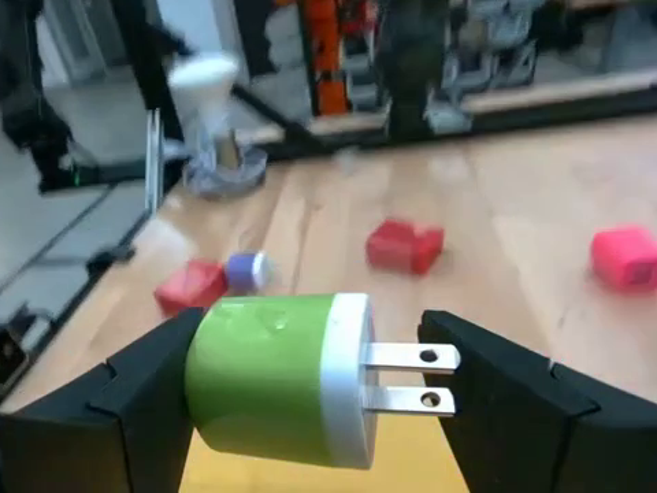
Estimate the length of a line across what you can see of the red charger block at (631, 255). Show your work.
Actual span ≈ 4.9 cm
Edges: (631, 226), (631, 291)
Apparent span = 291 − 226 = 65 px
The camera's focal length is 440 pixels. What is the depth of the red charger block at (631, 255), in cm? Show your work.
Distance = focal length × actual span / apparent span = 440 × 4.9 / 65 = 33.2 cm
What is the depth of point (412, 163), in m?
0.575
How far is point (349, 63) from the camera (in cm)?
229.1
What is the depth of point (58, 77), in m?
5.309
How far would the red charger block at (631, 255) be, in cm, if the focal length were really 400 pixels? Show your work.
Distance = focal length × actual span / apparent span = 400 × 4.9 / 65 = 30.2 cm
